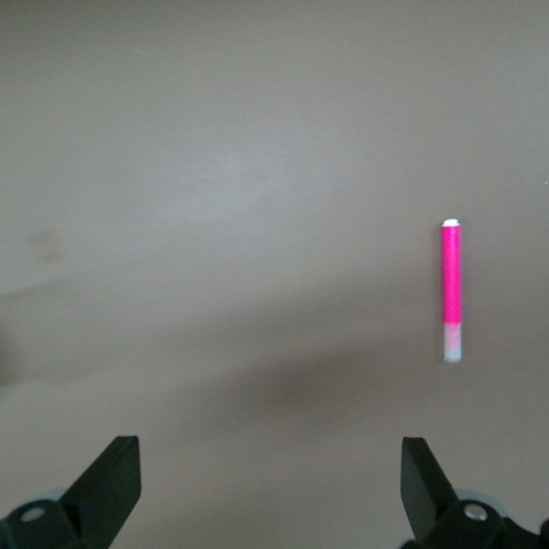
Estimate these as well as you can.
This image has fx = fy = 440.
sideways offset the pink marker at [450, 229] vs gripper
[meters] Round it. Count right as positive. +0.15
In the direction the gripper is pointing, how far off is the pink marker (meters)? Round it. 0.25
How much do I need to move up or down, in my own frame, to center the gripper on the pink marker (meters)? Round it. Positive means up. +0.09
